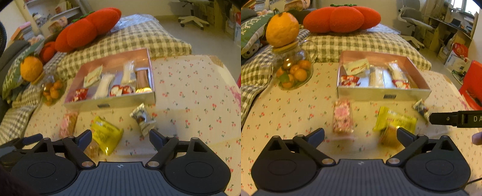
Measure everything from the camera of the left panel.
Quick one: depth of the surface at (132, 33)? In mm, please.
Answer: Roughly 379 millimetres from the viewpoint.
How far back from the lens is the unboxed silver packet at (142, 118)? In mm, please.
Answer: It's 224 millimetres away.
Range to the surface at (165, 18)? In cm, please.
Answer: Approximately 152.2 centimetres.
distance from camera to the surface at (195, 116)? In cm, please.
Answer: I'd say 20.3 centimetres.
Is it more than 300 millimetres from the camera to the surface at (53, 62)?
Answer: Yes.
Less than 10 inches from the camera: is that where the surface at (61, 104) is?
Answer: No.
